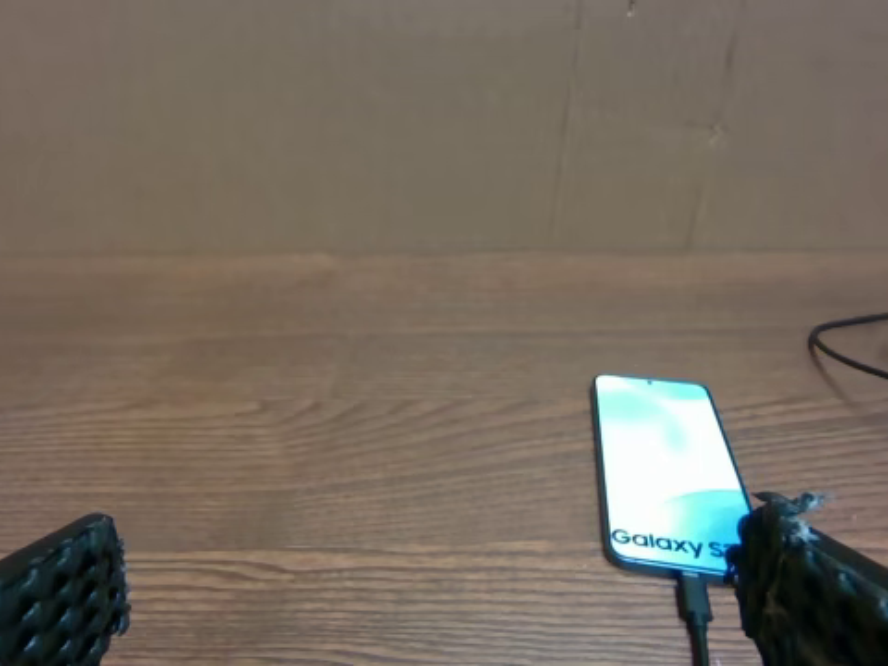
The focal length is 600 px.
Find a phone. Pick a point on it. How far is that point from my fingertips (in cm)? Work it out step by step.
Where the fingertips would meet: at (407, 546), depth ≈ 9.5 cm
Phone: at (668, 480), depth ≈ 32.8 cm
Ahead = object depth - fingertip depth = 32.8 - 9.5 = 23.3 cm
Right of the fingertips ≈ 14.1 cm
Down from the fingertips ≈ 4.6 cm
Total distance = √(ahead² + right² + down²) = √(23.3² + 14.1² + 4.6²) = 27.6 cm
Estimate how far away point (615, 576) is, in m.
0.285
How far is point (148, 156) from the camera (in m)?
0.572
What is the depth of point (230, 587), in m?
0.280
